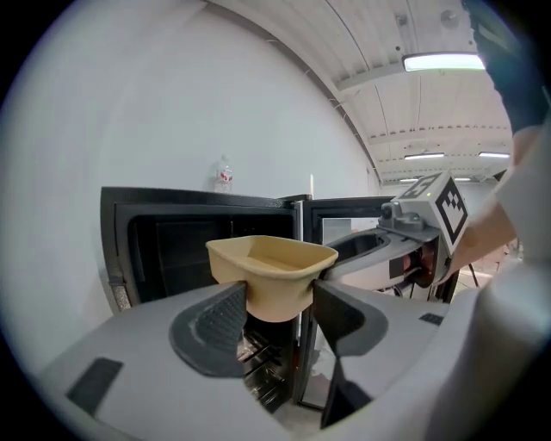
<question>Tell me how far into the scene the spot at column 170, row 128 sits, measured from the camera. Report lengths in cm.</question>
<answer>35 centimeters</answer>
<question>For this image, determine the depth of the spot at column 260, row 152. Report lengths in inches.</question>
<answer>26 inches</answer>
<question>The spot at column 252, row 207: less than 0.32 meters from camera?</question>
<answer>yes</answer>
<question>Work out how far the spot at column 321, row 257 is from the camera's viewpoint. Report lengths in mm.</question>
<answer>152 millimeters</answer>
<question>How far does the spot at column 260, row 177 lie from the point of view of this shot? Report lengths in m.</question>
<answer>0.67 meters</answer>
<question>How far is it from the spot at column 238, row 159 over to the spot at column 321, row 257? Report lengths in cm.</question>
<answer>59 centimeters</answer>
